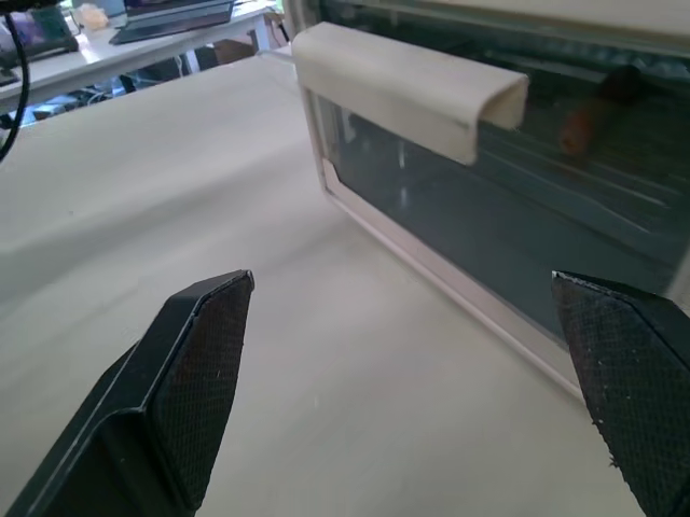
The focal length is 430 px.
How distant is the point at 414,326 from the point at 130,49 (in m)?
1.08

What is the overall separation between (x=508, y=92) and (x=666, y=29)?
0.05m

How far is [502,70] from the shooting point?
159mm

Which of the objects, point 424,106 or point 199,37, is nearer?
point 424,106

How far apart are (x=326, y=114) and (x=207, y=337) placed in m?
0.26

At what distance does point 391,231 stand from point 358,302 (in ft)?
0.19

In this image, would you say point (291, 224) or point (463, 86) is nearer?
point (463, 86)

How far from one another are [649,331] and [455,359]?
0.19 meters

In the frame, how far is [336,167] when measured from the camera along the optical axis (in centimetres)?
33.1

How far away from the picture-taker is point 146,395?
58mm

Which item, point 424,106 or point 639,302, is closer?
point 639,302

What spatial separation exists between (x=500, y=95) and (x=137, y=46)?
1.12m

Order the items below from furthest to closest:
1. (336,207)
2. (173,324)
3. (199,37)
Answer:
1. (199,37)
2. (336,207)
3. (173,324)

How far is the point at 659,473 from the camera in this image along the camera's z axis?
0.07m

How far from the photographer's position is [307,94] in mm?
301

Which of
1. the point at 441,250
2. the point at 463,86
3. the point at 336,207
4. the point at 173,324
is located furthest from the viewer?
the point at 336,207

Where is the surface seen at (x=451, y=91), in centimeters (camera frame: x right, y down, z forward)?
(4.1, -6.3, 15.8)

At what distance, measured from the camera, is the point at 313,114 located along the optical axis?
12.18 inches

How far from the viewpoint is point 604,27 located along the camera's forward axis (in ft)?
0.40

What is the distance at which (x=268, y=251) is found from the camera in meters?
0.35

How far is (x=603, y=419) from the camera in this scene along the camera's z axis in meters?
0.08

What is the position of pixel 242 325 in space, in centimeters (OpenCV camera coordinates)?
(-2.2, 1.5, 9.5)

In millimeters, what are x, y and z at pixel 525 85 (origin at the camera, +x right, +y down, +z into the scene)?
(69, -64, 157)
